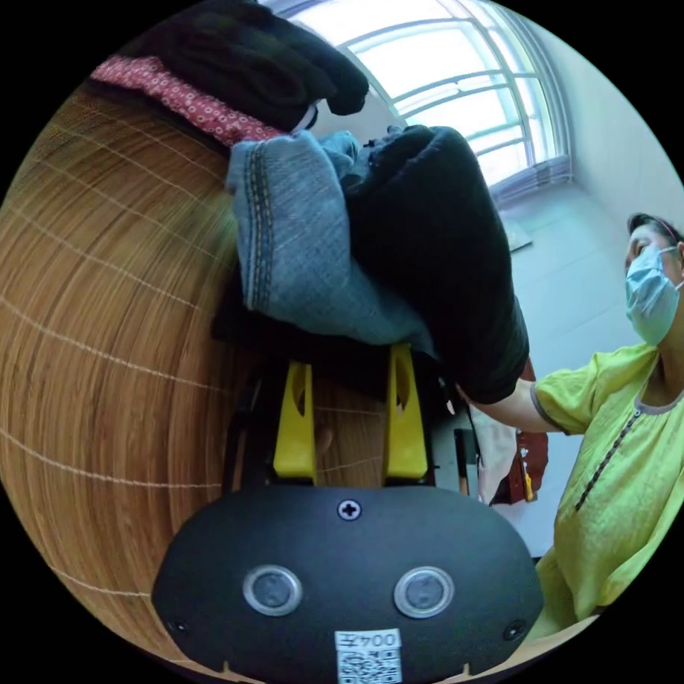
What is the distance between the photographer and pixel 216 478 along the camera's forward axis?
8.8cm

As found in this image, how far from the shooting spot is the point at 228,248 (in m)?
0.16

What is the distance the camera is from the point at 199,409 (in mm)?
100

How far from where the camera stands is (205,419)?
0.10 meters

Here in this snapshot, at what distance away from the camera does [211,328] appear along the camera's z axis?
0.12 meters
